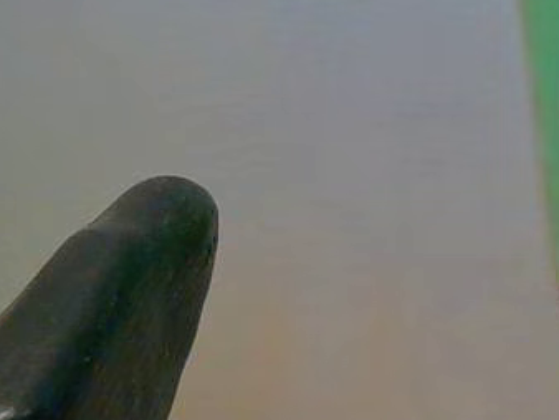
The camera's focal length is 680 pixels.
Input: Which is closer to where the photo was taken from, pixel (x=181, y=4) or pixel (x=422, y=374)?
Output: pixel (x=181, y=4)
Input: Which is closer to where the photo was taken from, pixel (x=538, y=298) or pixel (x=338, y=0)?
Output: pixel (x=338, y=0)
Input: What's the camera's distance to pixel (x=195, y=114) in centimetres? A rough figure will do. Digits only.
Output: 42
